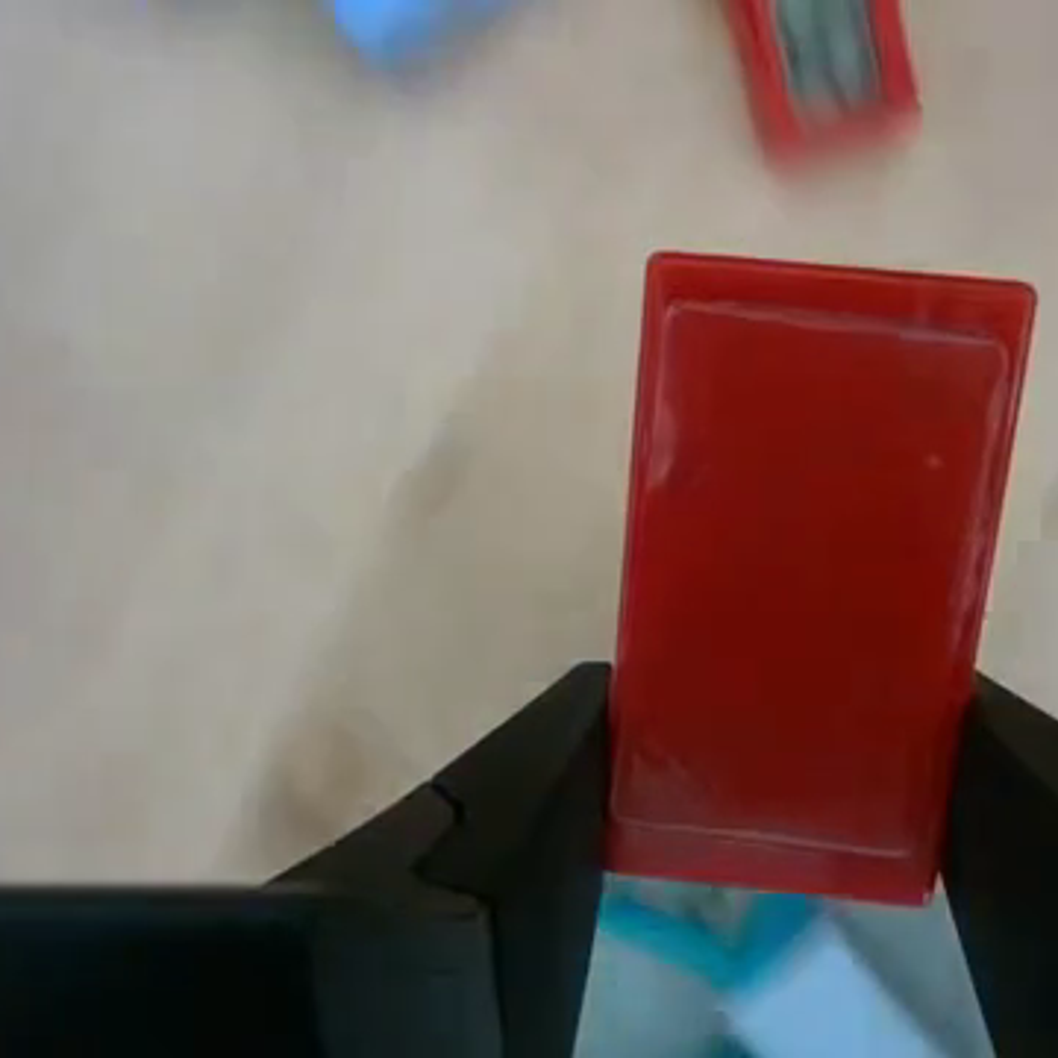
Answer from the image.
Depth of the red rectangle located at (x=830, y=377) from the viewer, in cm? The camera is 8.1 centimeters from the red rectangle located at (x=830, y=377).
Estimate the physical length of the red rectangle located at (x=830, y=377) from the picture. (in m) 0.057 meters end to end.
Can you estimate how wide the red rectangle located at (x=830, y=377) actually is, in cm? Best guess: 3.2 centimeters.
